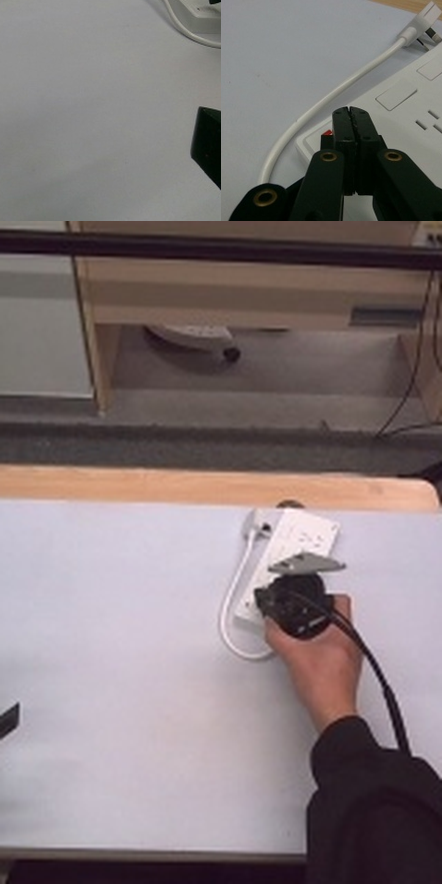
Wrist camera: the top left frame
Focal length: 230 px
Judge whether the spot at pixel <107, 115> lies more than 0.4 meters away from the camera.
nope

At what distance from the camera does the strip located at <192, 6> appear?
The camera is 0.367 meters from the strip located at <192, 6>.

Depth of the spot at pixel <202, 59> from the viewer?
I'd estimate 0.317 meters.

